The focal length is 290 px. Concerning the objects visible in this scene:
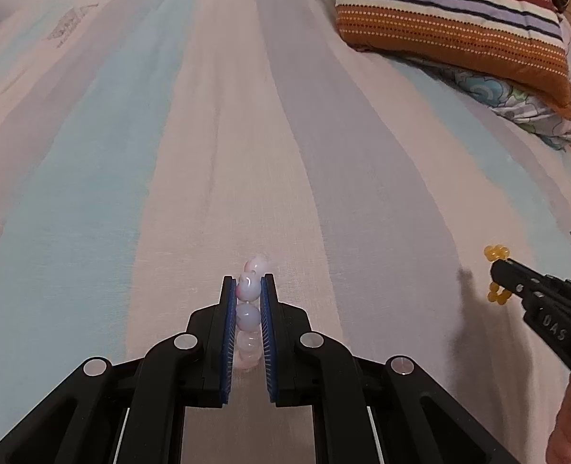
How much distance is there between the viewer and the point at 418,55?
21.99 inches

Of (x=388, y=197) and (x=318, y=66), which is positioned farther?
(x=318, y=66)

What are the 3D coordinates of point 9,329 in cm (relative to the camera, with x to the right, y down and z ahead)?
(-20.7, 8.1, 13.9)

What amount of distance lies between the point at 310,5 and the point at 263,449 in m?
0.938

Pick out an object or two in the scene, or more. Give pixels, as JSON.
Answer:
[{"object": "pink bracelet", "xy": [248, 314]}]

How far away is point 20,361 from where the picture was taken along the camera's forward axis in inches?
5.14

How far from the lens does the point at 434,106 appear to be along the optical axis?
469 mm

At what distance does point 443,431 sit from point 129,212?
0.254 meters

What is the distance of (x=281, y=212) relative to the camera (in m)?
0.253

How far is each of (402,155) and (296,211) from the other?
18.3 centimetres

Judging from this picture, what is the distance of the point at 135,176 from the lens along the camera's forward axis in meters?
0.250

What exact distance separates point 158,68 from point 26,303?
398 mm

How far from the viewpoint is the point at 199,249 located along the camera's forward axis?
21.9cm

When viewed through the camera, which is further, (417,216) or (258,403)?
(417,216)

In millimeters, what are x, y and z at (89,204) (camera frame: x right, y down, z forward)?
(-177, -24, 221)

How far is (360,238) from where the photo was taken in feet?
0.829

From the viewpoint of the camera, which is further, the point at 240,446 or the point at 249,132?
the point at 249,132

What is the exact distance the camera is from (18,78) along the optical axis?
344 millimetres
